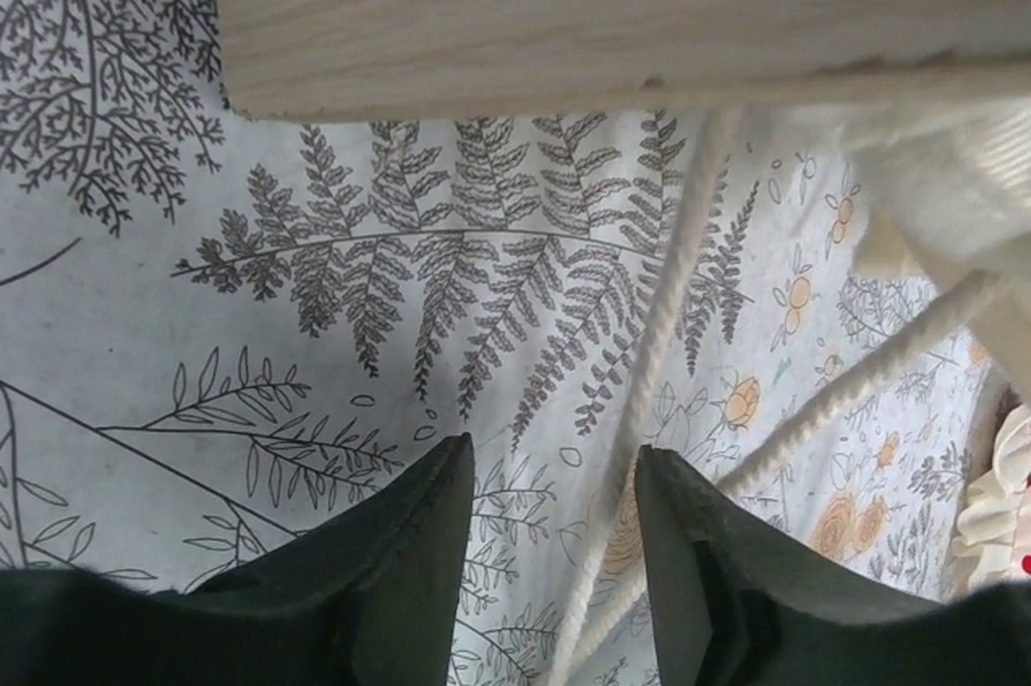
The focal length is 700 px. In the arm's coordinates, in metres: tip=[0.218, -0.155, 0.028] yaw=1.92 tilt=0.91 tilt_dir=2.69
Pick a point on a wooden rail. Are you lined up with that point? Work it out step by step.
Wooden rail: at (690, 38)
Spot straight below the gripper: (501, 437)
Gap right in the picture: about -0.040 m (measured in the arm's xy plane; from this camera angle, the point appears right of the landing spot)
Gap up in the picture: about 0.071 m
Picture right, in the arm's axes = (cos(yaw), sin(yaw)) = (cos(1.92), sin(1.92)) = (-0.342, 0.940)
Picture up, in the arm's axes = (-sin(yaw), cos(yaw)) = (-0.940, -0.342)
Move = gap right * picture right + gap up * picture up = -0.040 * (-0.342, 0.940) + 0.071 * (-0.940, -0.342) = (-0.053, -0.062) m
Goal = tip + move = (0.218, -0.155) + (-0.053, -0.062) = (0.165, -0.217) m
Distance to move = sqrt((-0.053)^2 + (-0.062)^2) = 0.082 m
Lined up (within 0.02 m)? 0.082 >= 0.02, so no
